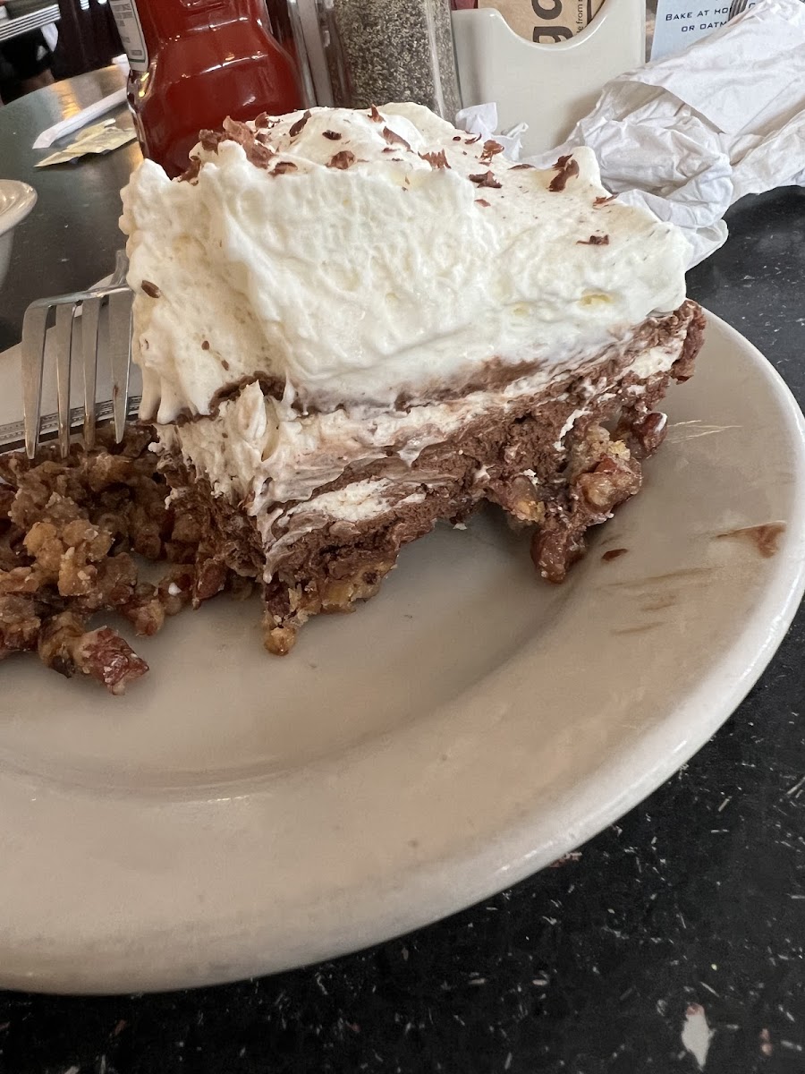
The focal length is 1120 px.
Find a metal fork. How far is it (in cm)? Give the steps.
Position in the image: (88, 358)
Edges: (32, 456), (118, 251)
Size in the image = √((118 − 32)² + (456 − 251)²) = 222 px
Real size ≈ 5.1 cm
Distance from the camera = focal length × real size ÷ size in the image = 1120 × 5.1 ÷ 222 = 25.7 cm
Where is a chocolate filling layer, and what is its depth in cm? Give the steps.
Position in the image: (456, 487)
Edges: (199, 594), (692, 366)
Size in the image = √((692 − 199)² + (594 − 366)²) = 543 px
Real size ≈ 9.9 cm
Distance from the camera = focal length × real size ÷ size in the image = 1120 × 9.9 ÷ 543 = 20.4 cm
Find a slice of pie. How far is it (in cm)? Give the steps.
Position in the image: (392, 345)
Edges: (134, 353), (701, 336)
Size in the image = √((701 − 134)² + (353 − 336)²) = 567 px
Real size ≈ 9.5 cm
Distance from the camera = focal length × real size ÷ size in the image = 1120 × 9.5 ÷ 567 = 18.8 cm
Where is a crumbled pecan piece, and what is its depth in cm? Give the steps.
Position in the image: (89, 652)
Edges: (41, 632), (141, 675)
Size in the image = √((141 − 41)² + (675 − 632)²) = 109 px
Real size ≈ 1.9 cm
Distance from the camera = focal length × real size ÷ size in the image = 1120 × 1.9 ÷ 109 = 19.5 cm
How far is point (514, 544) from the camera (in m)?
0.210
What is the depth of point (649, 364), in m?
0.205
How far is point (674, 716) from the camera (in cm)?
15.4
